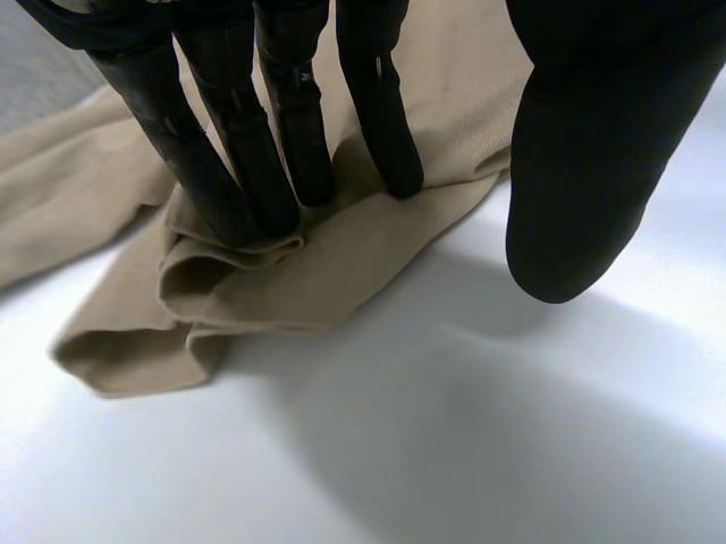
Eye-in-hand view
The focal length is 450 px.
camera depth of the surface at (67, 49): 61.5 cm
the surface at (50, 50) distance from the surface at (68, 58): 2.1 cm
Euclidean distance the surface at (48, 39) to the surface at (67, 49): 2.3 cm
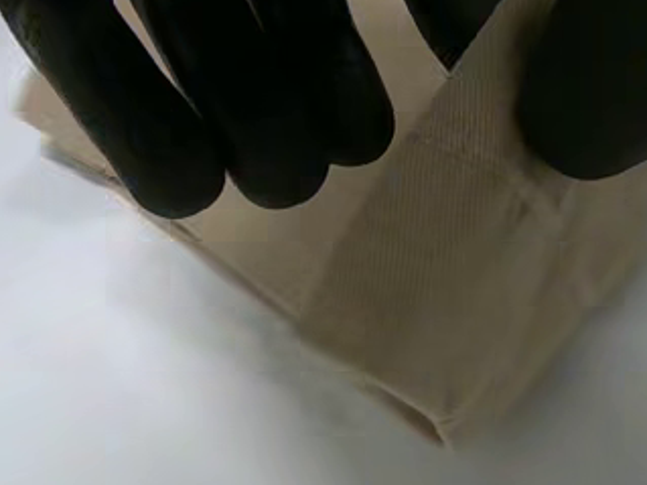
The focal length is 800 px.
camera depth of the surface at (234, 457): 17.5 cm
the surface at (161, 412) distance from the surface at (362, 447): 5.8 cm
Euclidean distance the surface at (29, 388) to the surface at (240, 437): 8.4 cm
